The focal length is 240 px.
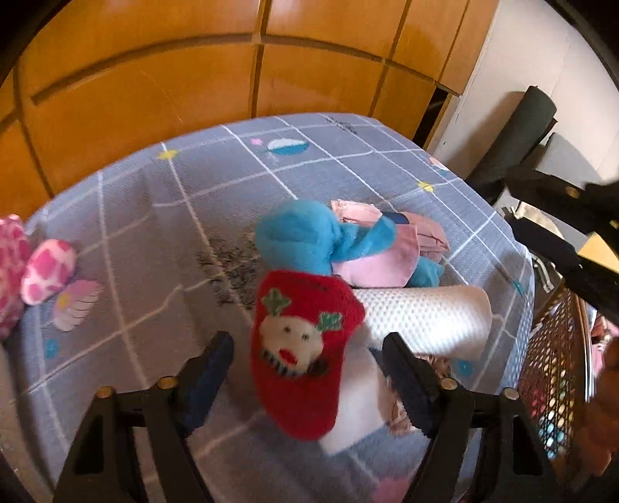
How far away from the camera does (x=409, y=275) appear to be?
16.0 centimetres

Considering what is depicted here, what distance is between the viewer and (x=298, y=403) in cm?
10.7

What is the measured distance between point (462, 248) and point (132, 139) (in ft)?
1.666

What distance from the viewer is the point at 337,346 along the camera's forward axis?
0.116m

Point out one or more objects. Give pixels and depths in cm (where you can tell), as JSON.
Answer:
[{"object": "black chair", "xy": [515, 128]}, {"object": "pink dress", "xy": [385, 259], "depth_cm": 15.4}, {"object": "grey checked tablecloth", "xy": [155, 217], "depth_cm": 19.9}, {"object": "wooden wall panels", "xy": [194, 77]}, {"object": "white waffle cloth", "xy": [422, 317], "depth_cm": 13.8}]

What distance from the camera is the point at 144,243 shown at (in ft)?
0.594

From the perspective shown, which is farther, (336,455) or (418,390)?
(336,455)

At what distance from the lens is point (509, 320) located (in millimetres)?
207

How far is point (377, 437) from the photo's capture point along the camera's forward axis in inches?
4.99

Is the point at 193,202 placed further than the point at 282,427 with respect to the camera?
Yes

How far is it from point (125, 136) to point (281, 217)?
1.103 ft

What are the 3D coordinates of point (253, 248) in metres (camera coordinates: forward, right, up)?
(0.202, -0.047, 0.018)

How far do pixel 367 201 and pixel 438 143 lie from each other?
1.181 m

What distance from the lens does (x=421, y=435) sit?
0.420 feet

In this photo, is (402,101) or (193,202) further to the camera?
(402,101)

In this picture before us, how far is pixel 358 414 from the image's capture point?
0.120 metres

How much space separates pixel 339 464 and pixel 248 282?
149mm

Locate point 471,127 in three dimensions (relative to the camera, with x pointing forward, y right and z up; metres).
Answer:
(0.855, 0.856, 0.743)
